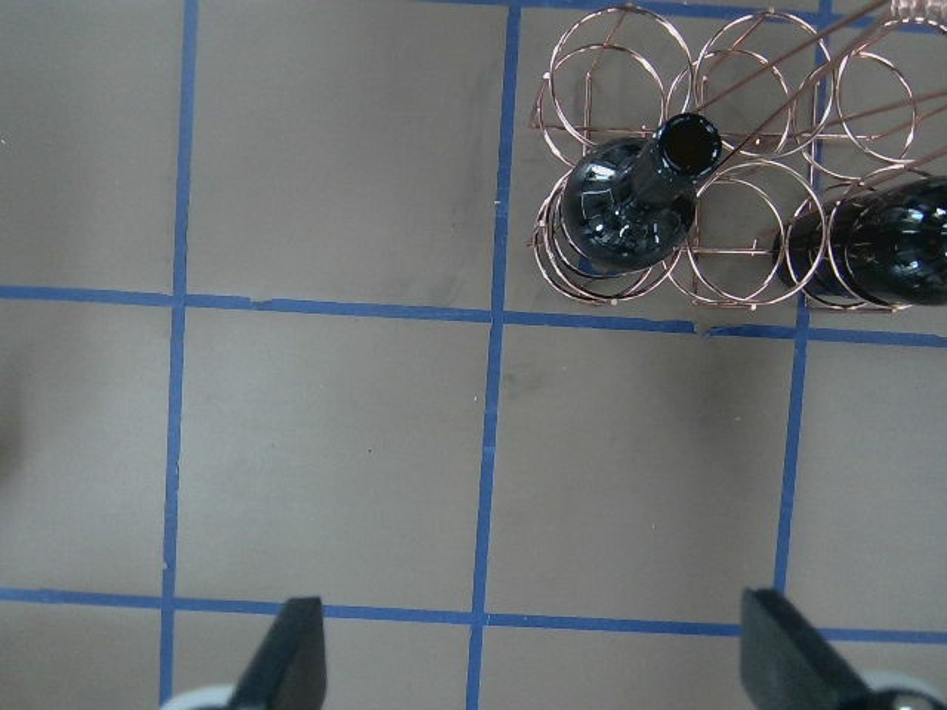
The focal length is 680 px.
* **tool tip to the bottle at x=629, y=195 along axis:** 18.7 cm
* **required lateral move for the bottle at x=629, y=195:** Right
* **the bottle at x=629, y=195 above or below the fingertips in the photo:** Above
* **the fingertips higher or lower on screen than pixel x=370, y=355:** Lower
